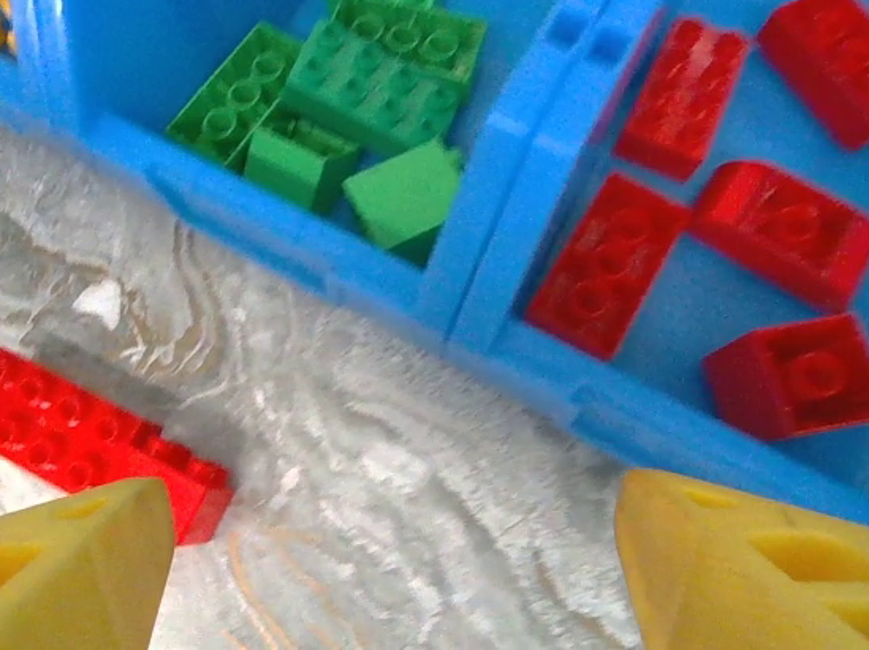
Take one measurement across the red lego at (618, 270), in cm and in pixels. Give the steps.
Physical size ≈ 3.0 cm
Edges: (569, 244), (648, 287)
Size in pixels = √((648 − 569)² + (287 − 244)²) = 90 px
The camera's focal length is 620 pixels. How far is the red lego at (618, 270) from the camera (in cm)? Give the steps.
Depth = focal length × physical size / size in pixels = 620 × 3.0 / 90 = 20.7 cm
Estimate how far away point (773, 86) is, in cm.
26.3
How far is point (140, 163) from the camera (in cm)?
20.4
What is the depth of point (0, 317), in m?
0.247
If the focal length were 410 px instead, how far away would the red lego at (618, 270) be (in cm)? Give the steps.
Depth = focal length × physical size / size in pixels = 410 × 3.0 / 90 = 13.7 cm
